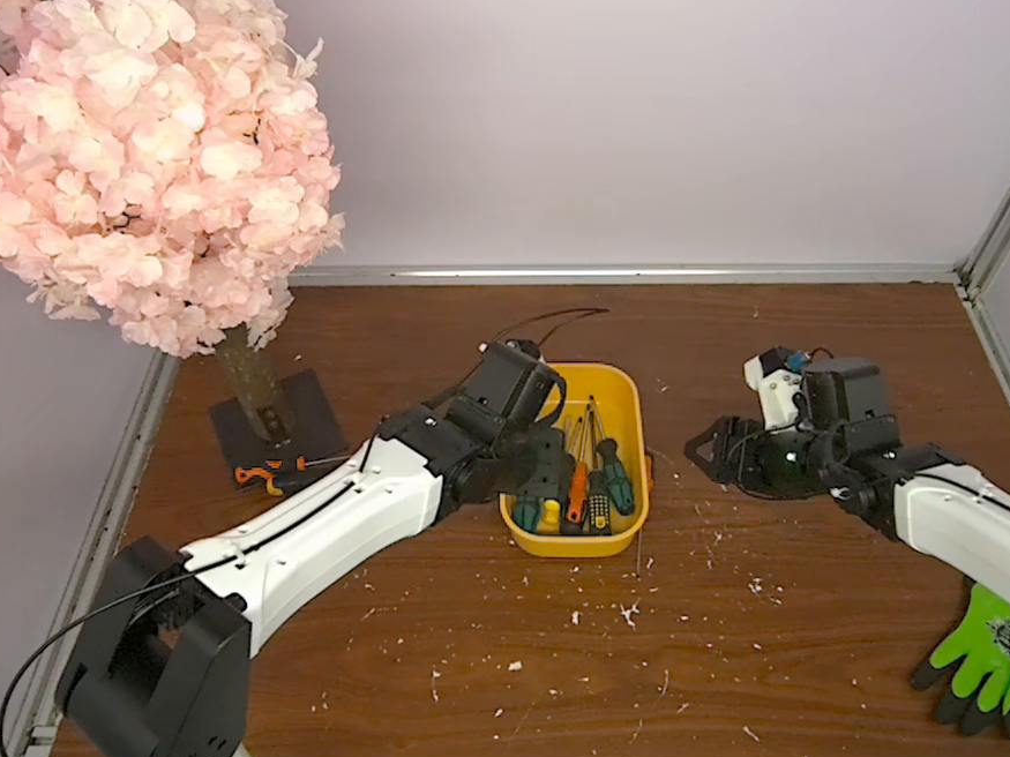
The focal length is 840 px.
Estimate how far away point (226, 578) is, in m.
0.478
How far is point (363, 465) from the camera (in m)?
0.572
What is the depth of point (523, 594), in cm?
92.3
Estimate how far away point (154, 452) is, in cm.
105.6
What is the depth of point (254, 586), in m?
0.474
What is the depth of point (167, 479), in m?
1.020
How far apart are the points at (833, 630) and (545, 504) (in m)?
0.338
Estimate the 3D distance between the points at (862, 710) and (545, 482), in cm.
40.7
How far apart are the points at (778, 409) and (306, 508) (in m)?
0.493
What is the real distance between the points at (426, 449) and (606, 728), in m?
0.410
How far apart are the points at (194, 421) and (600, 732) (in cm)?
63.3
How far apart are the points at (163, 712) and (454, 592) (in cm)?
49.7
